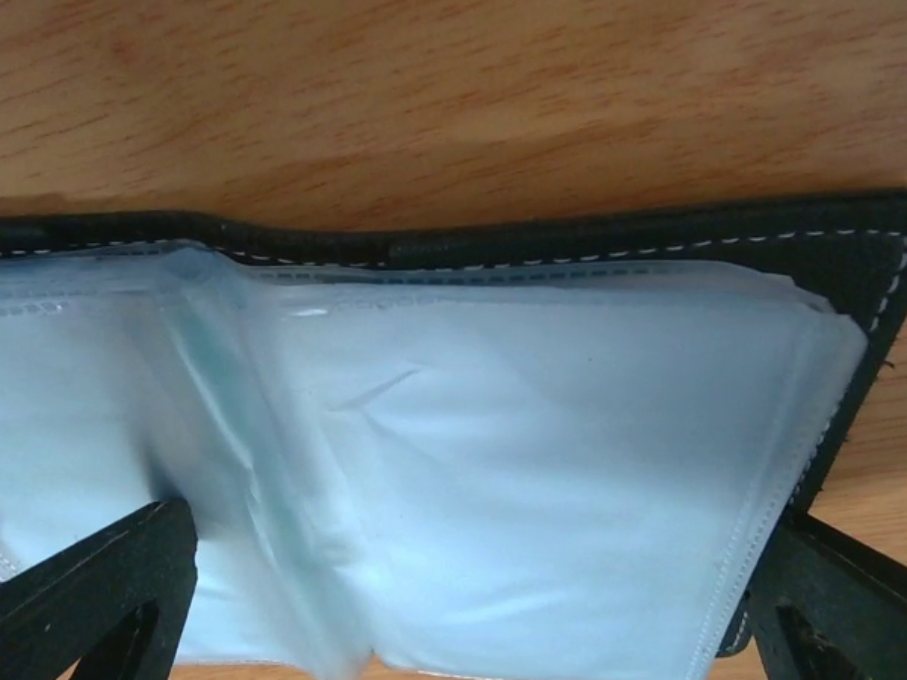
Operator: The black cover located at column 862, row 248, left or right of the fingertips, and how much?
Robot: 4.3cm right
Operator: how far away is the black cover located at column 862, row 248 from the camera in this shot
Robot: 6.4cm
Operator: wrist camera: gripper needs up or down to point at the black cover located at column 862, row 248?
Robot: Up
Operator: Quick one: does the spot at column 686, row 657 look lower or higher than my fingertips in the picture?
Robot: Lower
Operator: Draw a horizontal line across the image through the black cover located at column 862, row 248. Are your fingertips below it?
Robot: Yes
